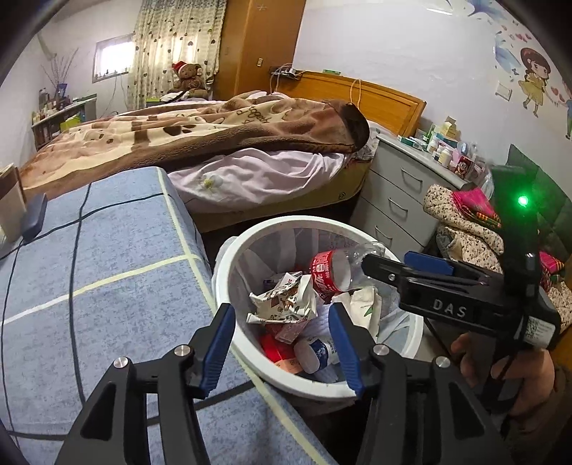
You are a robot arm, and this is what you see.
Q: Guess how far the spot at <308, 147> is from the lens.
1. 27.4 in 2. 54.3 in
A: 1. 27.4 in
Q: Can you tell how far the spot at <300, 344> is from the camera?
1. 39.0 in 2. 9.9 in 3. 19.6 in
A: 2. 9.9 in
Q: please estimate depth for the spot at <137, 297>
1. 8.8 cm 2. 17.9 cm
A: 2. 17.9 cm
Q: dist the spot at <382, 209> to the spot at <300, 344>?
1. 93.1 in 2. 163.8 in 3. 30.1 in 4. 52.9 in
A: 3. 30.1 in
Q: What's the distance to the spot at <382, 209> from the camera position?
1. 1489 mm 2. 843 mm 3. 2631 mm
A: 2. 843 mm
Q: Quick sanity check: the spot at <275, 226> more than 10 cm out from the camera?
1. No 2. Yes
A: 2. Yes
